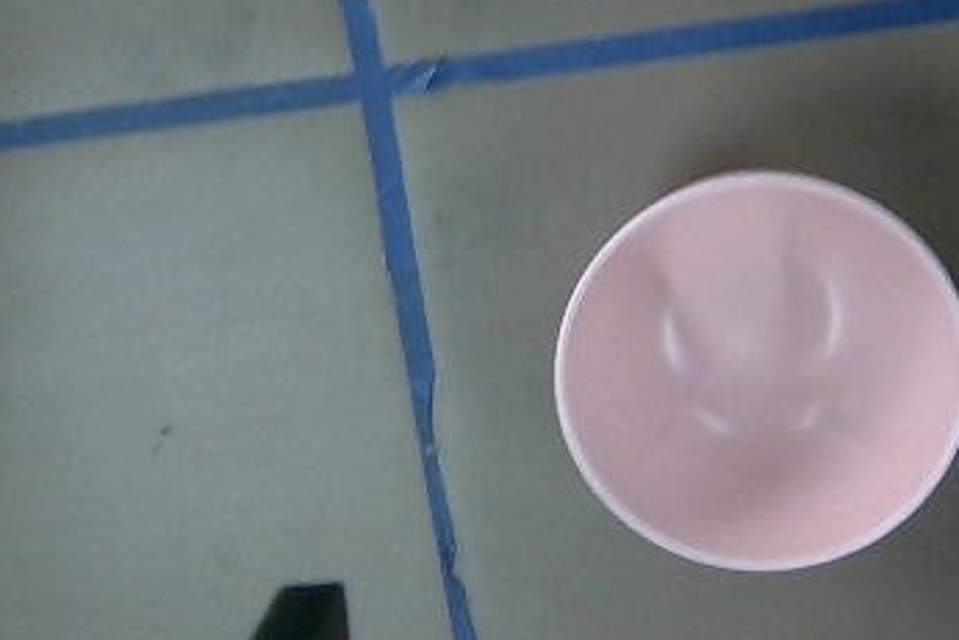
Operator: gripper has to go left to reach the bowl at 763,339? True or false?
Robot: False.
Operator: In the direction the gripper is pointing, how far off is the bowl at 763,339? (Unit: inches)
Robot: 9.8 in more.
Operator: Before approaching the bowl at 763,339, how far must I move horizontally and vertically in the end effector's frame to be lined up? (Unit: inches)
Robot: It's 1.0 in to the right and 1.2 in down.
